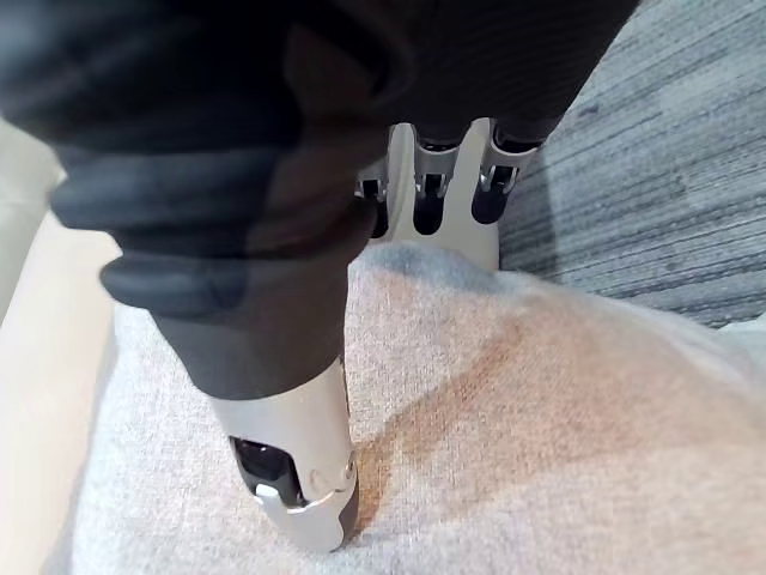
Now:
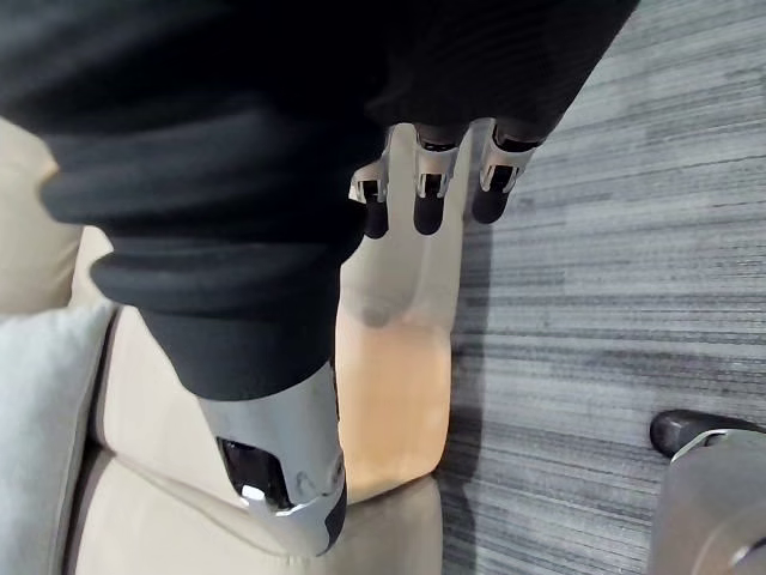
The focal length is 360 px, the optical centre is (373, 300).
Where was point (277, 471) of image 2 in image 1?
on the gripper
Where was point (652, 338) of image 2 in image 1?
out of view
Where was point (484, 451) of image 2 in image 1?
hidden
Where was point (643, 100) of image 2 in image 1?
out of view
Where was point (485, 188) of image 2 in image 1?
on the gripper
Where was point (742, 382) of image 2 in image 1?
out of view
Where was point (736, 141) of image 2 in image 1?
out of view
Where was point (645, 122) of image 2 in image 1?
out of view
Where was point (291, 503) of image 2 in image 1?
on the gripper
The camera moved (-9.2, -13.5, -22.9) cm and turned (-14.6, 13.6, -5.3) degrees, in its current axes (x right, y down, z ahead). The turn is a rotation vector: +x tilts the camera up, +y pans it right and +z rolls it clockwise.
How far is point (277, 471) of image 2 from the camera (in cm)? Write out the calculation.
Match in image 1: it moves with the camera, so can't triangulate
Depth by eye ~ 7.2 cm
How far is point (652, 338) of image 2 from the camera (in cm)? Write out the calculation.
Match in image 1: out of view, so can't triangulate
Depth by eye ~ 51.4 cm
